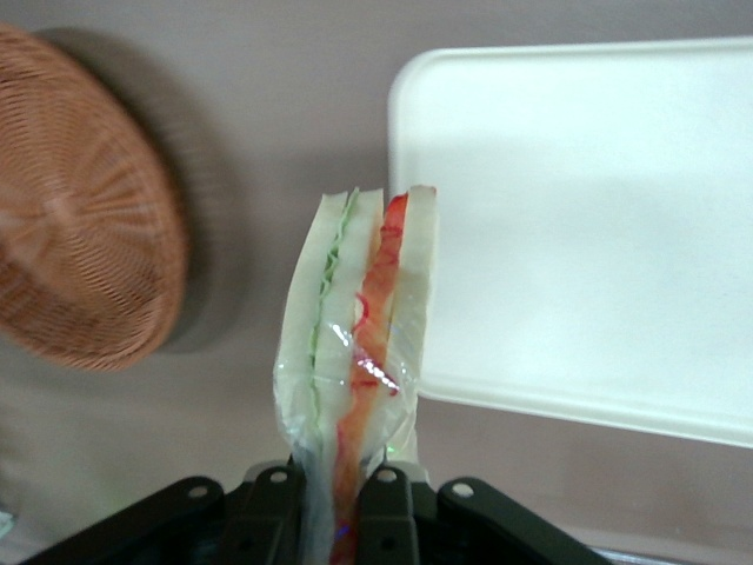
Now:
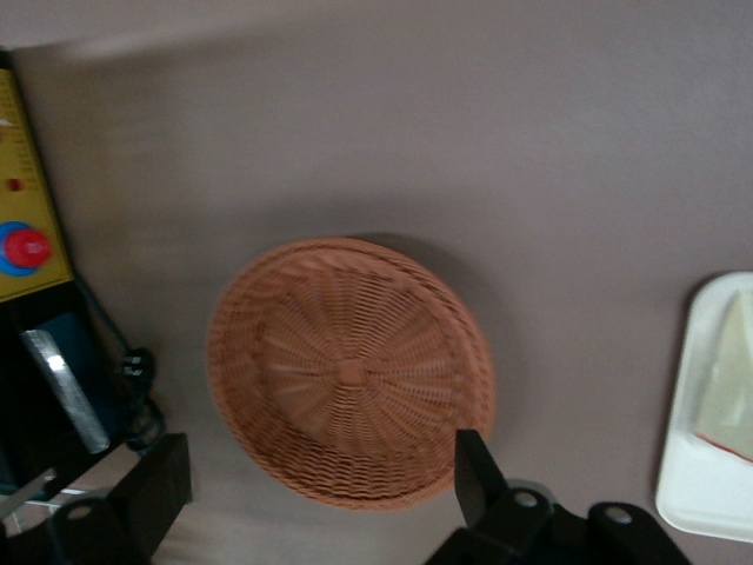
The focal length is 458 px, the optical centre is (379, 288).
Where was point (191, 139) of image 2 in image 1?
out of view
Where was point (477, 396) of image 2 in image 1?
[158, 227]
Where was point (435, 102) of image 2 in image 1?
out of view
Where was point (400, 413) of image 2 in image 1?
[122, 260]
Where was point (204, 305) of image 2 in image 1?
out of view
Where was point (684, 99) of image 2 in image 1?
out of view
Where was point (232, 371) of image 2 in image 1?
out of view
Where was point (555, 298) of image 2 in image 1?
[253, 107]
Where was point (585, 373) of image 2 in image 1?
[302, 207]
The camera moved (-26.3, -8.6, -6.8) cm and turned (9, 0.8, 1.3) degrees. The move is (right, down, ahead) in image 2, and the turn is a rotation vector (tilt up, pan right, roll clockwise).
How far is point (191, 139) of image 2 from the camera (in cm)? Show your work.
Same point in image 1: out of view, so can't triangulate
Depth by eye ≈ 46.7 cm
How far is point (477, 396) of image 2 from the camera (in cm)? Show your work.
Same point in image 1: (158, 227)
Lens distortion: small
With the camera's turn undone = (158, 227) rotated by (-9, -0.8, -1.3) degrees = (151, 304)
Disparity in x = 151 − 477 = -326 px
Pixels from centre = 151 − 379 = -228 px
Depth = (focal length × move right − pixels from centre × move ahead) / disparity = (458 × (-26.3) − (-228) × (-6.8)) / (-326) = (-12045.4 − 1550.4) / (-326) = -13595.8 / (-326) = 41.7 cm
